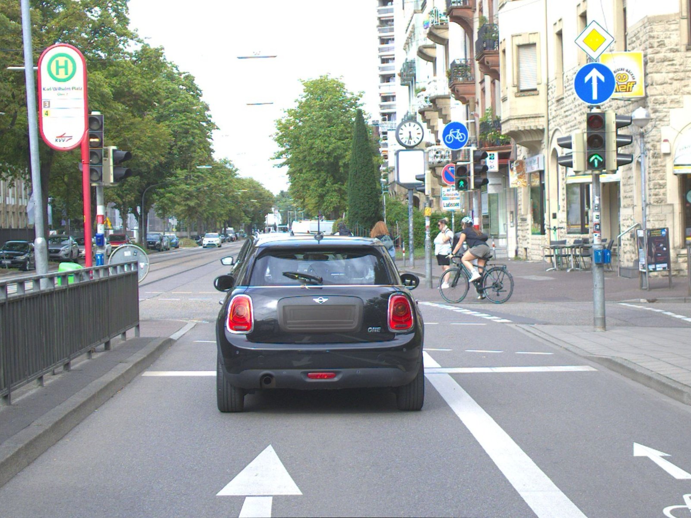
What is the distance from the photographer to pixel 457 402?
41.4 feet

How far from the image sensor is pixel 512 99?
59212 mm

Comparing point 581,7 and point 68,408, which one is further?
point 581,7

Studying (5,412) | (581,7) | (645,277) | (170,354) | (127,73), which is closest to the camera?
(5,412)

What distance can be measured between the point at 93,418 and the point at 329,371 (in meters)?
1.93

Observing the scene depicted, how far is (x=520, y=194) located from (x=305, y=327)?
46.5m

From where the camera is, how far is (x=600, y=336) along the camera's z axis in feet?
64.2

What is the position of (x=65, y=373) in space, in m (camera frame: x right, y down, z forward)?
(-2.58, 1.05, 13.66)

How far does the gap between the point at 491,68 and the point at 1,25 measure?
21683 mm

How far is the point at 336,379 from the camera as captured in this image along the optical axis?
11.0 meters

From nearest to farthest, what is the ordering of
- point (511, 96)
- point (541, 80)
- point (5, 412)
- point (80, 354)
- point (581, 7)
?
point (5, 412) < point (80, 354) < point (581, 7) < point (541, 80) < point (511, 96)

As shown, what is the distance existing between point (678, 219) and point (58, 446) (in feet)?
82.0

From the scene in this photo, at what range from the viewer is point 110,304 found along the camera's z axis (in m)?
16.3

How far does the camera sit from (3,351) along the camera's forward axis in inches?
428

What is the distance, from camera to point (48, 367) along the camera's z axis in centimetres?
1267

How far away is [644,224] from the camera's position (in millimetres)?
35503

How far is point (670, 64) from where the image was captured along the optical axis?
33.2 metres

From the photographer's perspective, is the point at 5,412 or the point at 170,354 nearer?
the point at 5,412

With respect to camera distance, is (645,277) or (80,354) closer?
(80,354)

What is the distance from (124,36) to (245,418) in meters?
68.7

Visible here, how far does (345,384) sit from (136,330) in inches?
307

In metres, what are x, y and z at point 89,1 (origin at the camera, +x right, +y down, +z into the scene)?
(-12.90, -12.90, 74.51)

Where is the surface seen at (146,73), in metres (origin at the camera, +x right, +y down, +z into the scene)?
(-10.42, -9.65, 77.30)
